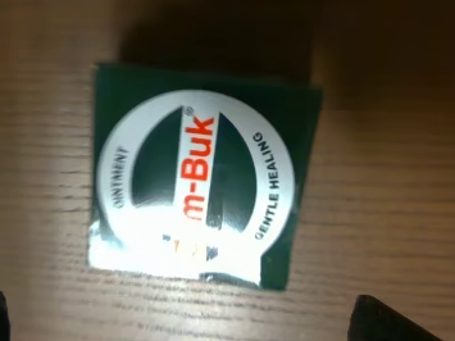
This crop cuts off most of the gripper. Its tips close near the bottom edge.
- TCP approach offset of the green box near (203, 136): 3.6 cm.
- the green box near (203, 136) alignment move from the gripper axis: 0.7 cm to the right / 3.3 cm up.
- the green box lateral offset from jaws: 0.7 cm to the right.
